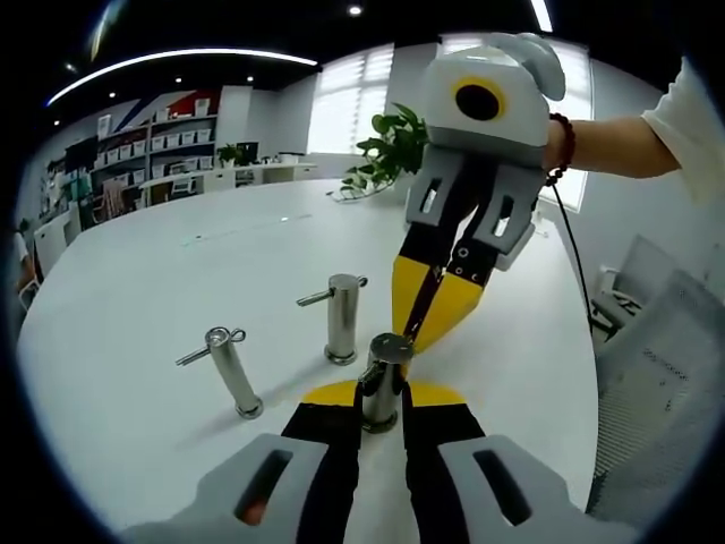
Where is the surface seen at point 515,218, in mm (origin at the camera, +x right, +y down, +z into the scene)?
(73, -31, 111)

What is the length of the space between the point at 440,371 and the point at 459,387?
0.020 metres

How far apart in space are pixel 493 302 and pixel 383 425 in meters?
0.217

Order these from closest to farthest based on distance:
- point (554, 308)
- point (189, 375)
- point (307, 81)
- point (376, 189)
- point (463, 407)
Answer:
1. point (463, 407)
2. point (189, 375)
3. point (554, 308)
4. point (376, 189)
5. point (307, 81)

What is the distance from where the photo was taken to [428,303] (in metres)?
0.126

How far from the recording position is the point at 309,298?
13.2 cm

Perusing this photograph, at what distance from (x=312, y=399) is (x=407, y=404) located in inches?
1.55

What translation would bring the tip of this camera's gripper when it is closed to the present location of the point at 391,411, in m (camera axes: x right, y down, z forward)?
(0.003, 0.017, 0.003)

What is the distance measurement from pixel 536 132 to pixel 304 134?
466.2 centimetres

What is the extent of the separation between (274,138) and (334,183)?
15.381 ft

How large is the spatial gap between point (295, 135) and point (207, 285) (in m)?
4.788

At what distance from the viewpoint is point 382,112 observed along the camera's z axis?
2.705 metres

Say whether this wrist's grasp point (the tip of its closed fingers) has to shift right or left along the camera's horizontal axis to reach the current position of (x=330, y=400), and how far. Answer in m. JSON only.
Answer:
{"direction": "left", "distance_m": 0.024}

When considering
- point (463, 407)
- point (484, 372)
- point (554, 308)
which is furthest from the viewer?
point (554, 308)

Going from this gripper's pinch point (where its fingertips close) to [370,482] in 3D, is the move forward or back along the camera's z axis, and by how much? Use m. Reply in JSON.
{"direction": "back", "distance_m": 0.024}

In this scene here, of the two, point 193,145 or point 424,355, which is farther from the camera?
point 193,145

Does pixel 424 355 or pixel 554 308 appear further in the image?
pixel 554 308

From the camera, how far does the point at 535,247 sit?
0.579 meters

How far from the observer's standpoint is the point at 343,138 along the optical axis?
324.8 centimetres

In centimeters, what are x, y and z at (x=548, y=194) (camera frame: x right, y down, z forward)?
(155.5, -74.9, 170.4)

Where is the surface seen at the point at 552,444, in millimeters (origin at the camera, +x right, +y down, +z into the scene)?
(123, 120, 104)

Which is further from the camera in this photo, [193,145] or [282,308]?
[193,145]

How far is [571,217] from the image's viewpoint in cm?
160.0

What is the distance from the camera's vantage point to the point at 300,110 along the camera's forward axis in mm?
3626

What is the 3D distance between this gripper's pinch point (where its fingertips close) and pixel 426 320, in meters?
0.042

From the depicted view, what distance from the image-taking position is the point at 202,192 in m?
2.146

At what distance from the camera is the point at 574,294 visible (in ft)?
1.097
